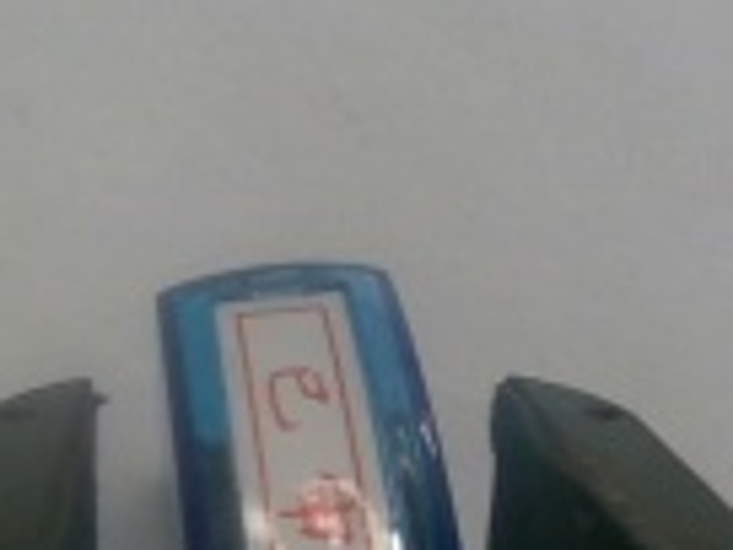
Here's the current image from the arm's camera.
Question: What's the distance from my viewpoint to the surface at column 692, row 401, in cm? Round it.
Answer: ~15cm

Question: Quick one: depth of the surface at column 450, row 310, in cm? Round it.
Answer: ~16cm

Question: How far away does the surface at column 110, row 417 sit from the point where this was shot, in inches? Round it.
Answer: ~6in

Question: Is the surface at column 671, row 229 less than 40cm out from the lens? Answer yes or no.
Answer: yes

